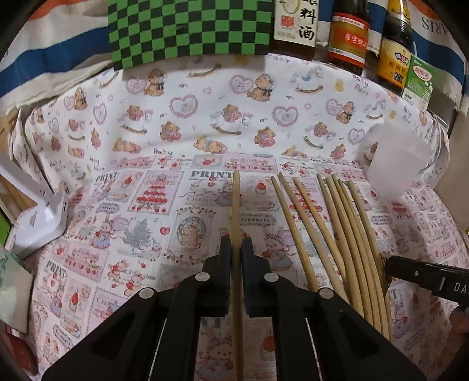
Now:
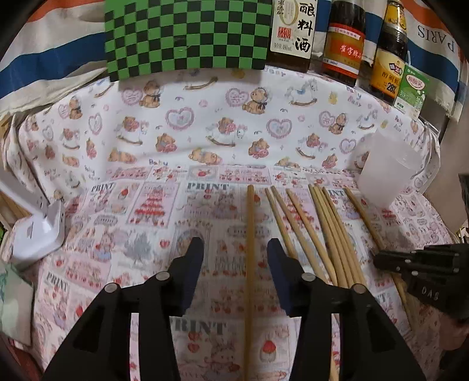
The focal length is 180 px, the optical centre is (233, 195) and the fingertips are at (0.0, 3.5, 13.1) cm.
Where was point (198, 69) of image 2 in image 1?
[201, 56]
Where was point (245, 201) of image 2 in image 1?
[250, 189]
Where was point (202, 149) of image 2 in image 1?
[207, 137]
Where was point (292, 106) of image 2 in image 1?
[298, 94]
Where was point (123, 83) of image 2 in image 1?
[127, 72]
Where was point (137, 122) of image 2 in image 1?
[141, 111]
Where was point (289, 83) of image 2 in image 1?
[294, 70]
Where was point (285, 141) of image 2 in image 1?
[291, 129]
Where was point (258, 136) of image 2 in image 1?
[264, 124]
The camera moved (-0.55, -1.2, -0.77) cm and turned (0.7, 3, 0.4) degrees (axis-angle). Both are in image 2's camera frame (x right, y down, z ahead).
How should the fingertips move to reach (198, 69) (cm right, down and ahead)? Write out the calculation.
Same point in image 1: (201, 56)
Lens distortion: too large to triangulate
Estimated depth ≈ 16.5 cm
Right of the camera ≈ -4.0 cm
Down from the camera ≈ -14.2 cm
From the fingertips = (right, down, depth) - fingertips = (-4.0, -14.2, 16.5) - (0.0, 3.5, 13.1) = (-4.0, -17.7, 3.4) cm
Between the fingers? no
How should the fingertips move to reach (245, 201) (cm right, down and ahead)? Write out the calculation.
Same point in image 1: (250, 189)
Lens distortion: too large to triangulate
Estimated depth ≈ 21.8 cm
Right of the camera = (x - centre x) · depth / focal length = (245 - 233) · 21.8 / 180 = 1.5 cm
Down from the camera = (y - centre y) · depth / focal length = (201 - 195) · 21.8 / 180 = 0.7 cm
From the fingertips = (right, down, depth) - fingertips = (1.5, 0.7, 21.8) - (0.0, 3.5, 13.1) = (1.5, -2.8, 8.7) cm
Between the fingers? no
